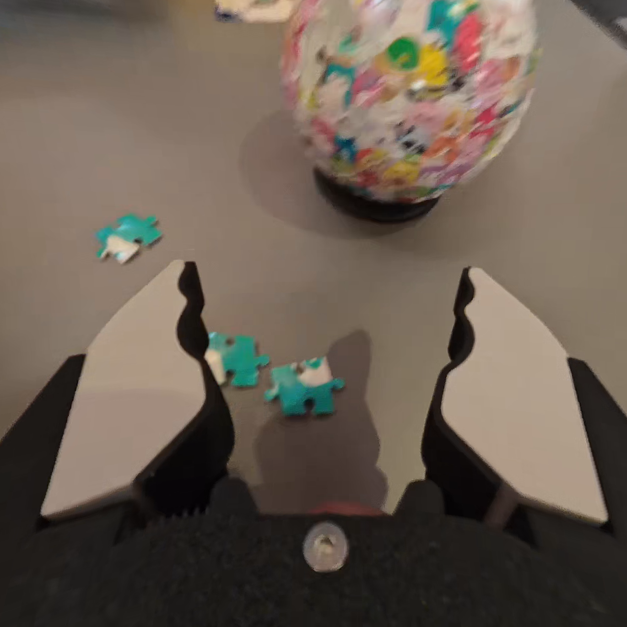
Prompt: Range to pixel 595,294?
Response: Approximately 21.9cm.

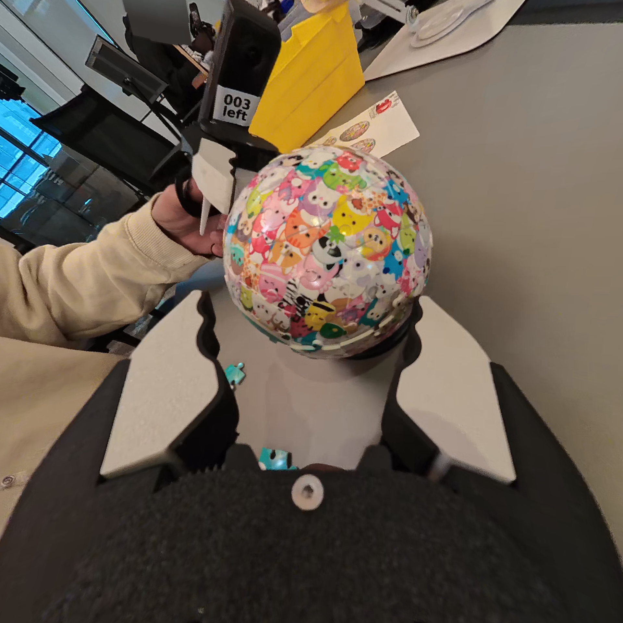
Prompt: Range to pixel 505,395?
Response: Approximately 7.3cm.

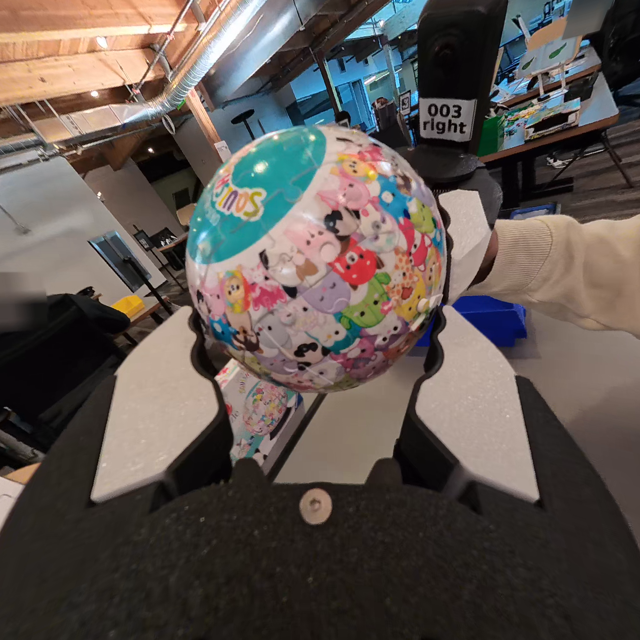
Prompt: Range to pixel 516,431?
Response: Approximately 6.6cm.

